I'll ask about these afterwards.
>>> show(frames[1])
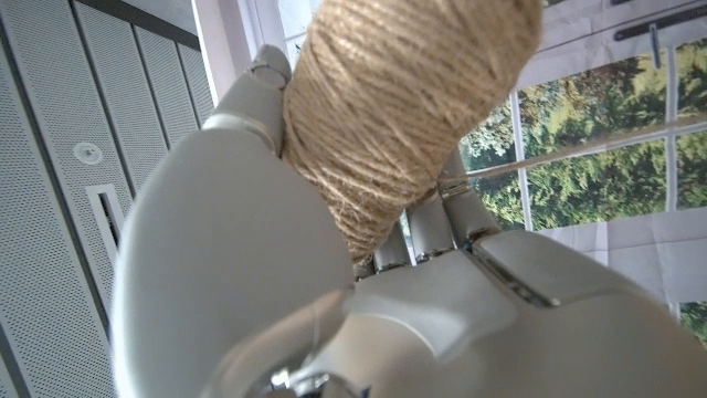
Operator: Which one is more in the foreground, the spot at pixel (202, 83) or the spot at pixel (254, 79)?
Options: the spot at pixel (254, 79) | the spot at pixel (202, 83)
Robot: the spot at pixel (254, 79)
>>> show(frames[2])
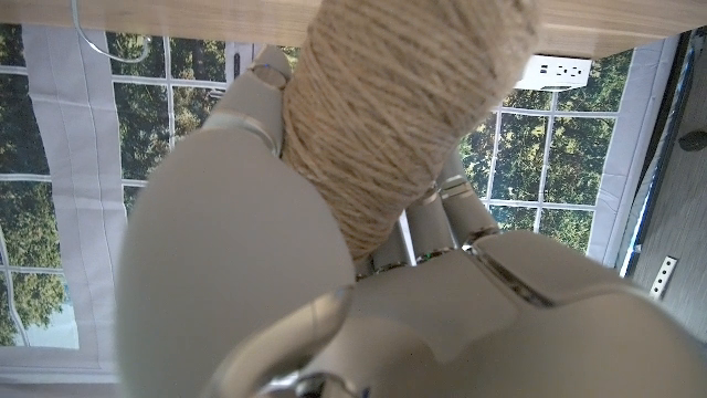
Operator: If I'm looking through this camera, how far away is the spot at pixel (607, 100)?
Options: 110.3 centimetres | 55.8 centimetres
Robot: 55.8 centimetres
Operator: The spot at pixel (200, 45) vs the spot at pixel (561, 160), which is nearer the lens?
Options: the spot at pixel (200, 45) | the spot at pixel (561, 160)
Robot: the spot at pixel (200, 45)
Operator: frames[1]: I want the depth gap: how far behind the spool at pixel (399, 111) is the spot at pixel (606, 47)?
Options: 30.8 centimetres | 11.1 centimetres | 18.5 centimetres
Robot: 30.8 centimetres
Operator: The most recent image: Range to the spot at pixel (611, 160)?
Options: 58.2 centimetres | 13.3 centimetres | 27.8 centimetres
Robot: 58.2 centimetres
